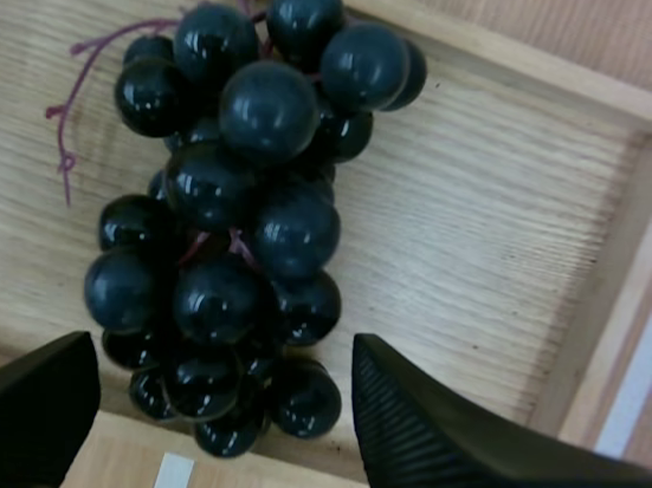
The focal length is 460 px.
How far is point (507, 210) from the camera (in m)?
0.160
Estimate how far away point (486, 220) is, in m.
0.161
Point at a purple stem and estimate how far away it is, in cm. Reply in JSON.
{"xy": [85, 70], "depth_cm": 14.5}
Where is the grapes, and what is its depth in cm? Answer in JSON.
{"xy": [238, 212], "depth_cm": 10.3}
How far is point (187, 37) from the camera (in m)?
0.111
